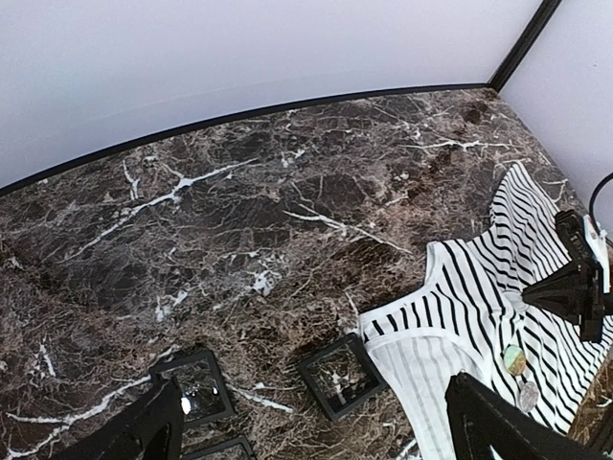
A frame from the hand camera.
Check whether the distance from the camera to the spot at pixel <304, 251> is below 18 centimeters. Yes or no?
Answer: No.
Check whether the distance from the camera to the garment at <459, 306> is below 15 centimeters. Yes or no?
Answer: No.
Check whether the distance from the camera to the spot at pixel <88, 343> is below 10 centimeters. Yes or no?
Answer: No.
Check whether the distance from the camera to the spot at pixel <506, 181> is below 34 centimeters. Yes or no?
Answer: No.
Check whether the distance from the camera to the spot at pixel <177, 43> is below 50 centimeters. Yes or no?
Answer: Yes.
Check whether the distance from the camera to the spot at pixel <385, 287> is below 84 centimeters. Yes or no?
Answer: Yes.
